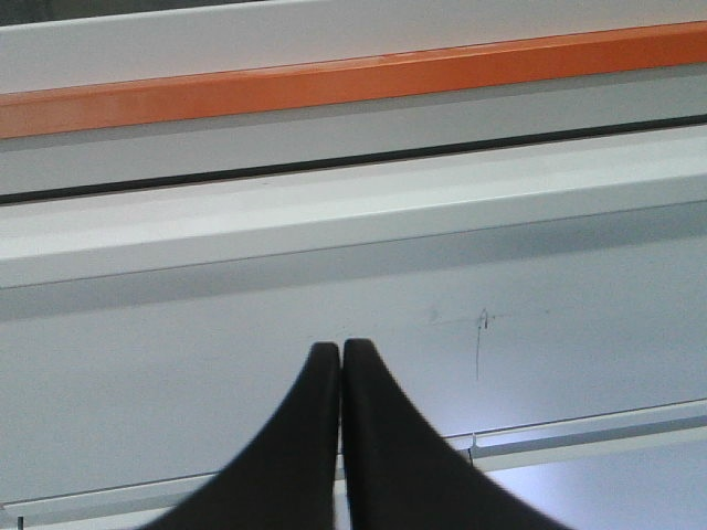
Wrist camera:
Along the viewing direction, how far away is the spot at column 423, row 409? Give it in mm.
I'd estimate 391 mm.
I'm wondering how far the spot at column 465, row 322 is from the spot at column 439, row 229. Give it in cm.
Approximately 7.7 cm.
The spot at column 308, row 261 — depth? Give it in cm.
32.6 cm.
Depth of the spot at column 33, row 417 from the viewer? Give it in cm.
About 35.5 cm from the camera.
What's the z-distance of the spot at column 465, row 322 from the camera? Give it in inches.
Somewhere near 14.2 in.
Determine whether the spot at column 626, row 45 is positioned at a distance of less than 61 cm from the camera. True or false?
true
